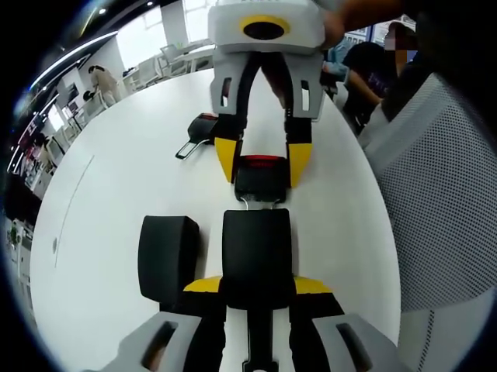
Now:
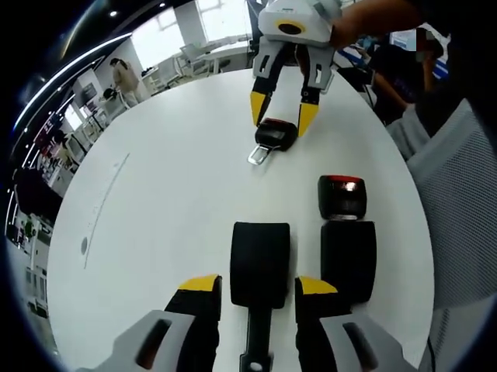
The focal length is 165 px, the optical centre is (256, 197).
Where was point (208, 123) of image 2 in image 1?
[159, 122]
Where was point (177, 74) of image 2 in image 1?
[157, 74]
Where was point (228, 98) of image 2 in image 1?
[184, 97]
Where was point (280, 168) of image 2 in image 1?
[209, 161]
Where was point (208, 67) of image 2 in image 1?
[186, 68]
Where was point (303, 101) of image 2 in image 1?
moved
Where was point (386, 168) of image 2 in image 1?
[335, 156]
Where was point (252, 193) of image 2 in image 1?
[179, 186]
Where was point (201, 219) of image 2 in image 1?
[135, 213]
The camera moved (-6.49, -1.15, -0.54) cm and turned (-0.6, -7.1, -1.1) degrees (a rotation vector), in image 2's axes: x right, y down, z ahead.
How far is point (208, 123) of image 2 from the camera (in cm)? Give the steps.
In image 1: (159, 122)
Lens distortion: too large to triangulate
Depth by eye: about 29.1 cm
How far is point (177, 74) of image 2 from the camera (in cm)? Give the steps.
In image 1: (157, 74)
Lens distortion: too large to triangulate
Depth by eye: about 220.5 cm
